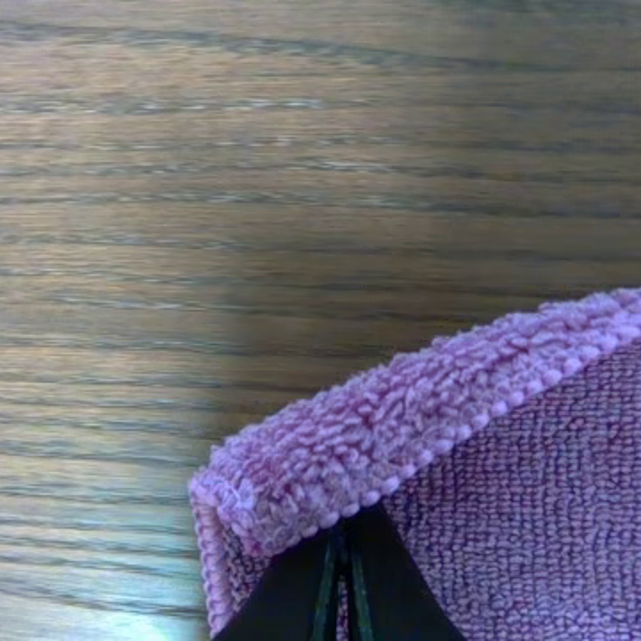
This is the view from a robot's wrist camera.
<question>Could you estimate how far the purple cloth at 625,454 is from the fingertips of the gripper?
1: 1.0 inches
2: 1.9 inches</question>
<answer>2: 1.9 inches</answer>
